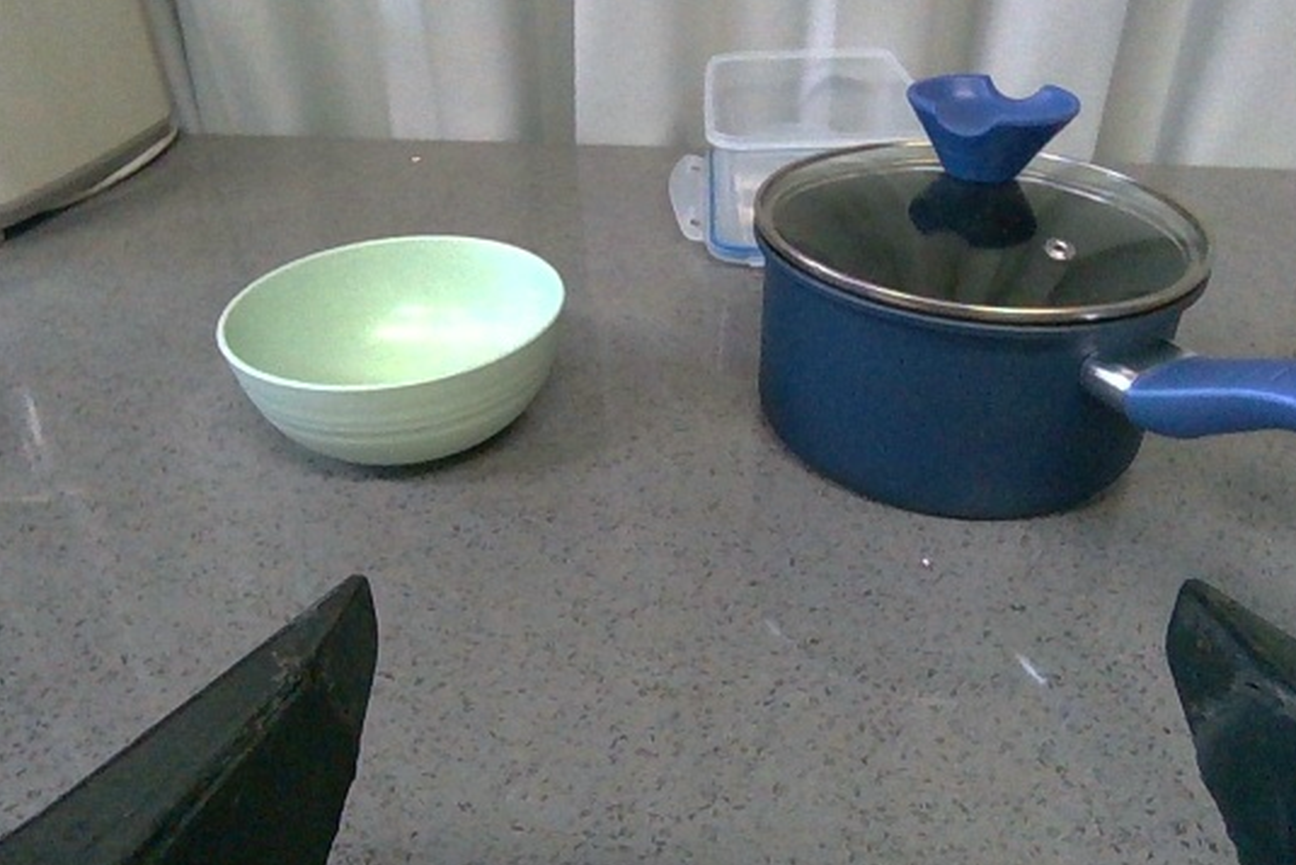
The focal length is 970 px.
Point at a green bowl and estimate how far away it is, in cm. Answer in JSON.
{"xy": [391, 350], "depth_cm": 42.7}
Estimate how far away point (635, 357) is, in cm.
45.6
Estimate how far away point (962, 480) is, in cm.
33.8
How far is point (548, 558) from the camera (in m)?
0.333
